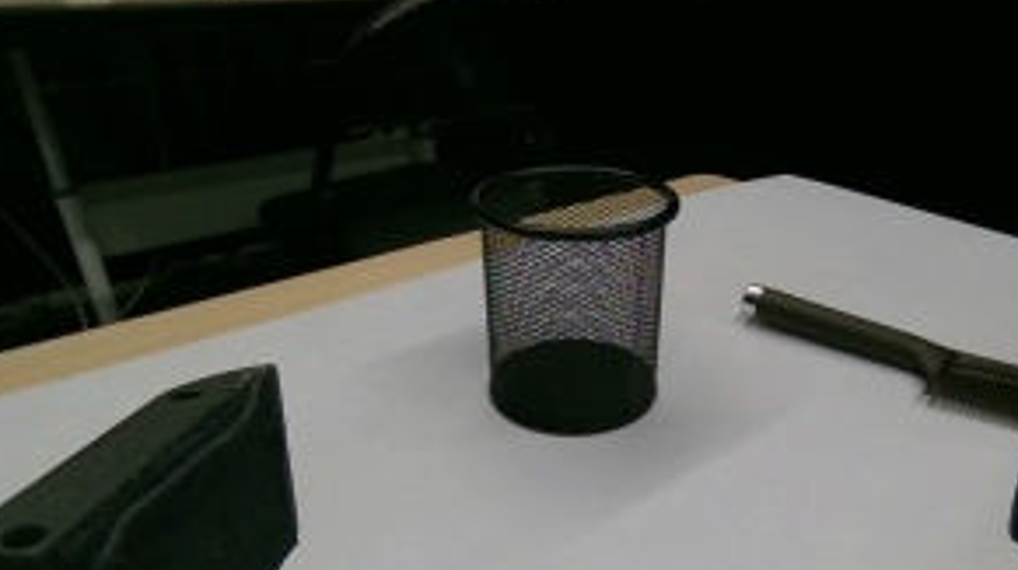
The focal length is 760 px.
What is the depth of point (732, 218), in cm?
60.3
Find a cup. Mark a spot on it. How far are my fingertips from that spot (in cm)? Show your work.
Where the fingertips would meet: pixel (672, 408), depth ≈ 11.2 cm
Cup: pixel (596, 288), depth ≈ 31.0 cm
Forward = object depth - fingertip depth = 31.0 - 11.2 = 19.8 cm
Right of the fingertips ≈ -1.3 cm
Down from the fingertips ≈ -4.6 cm
Straight-line distance = sqrt(forward^2 + right^2 + down^2) = sqrt(19.8^2 + (-1.3)^2 + (-4.6)^2) = 20.4 cm
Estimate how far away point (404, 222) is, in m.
1.190
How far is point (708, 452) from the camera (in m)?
0.340
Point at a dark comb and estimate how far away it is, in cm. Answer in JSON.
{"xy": [977, 386], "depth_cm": 37.4}
